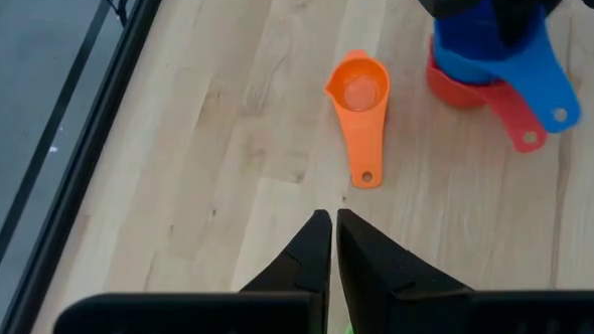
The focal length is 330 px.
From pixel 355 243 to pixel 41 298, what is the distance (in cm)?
43.6

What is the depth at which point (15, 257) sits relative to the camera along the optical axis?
4.656 ft

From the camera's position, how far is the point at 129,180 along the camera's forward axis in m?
0.389

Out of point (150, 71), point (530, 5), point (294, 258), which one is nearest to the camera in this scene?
point (294, 258)

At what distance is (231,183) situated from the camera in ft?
1.185

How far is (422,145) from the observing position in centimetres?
32.9

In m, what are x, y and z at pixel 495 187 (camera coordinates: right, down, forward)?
(0.189, 0.020, 0.303)

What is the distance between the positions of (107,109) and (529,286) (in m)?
0.496

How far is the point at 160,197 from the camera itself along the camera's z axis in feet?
1.229

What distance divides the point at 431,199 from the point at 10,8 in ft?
8.151

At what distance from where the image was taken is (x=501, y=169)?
307 mm

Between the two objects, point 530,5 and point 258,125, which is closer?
point 530,5

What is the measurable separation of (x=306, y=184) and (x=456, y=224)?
0.495 ft

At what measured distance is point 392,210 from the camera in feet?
1.043

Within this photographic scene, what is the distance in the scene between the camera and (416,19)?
369 millimetres

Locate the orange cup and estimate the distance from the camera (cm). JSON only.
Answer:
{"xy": [359, 86], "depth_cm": 35.0}

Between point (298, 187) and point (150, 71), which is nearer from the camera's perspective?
point (298, 187)

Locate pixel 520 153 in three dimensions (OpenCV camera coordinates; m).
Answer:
(0.215, -0.013, 0.306)
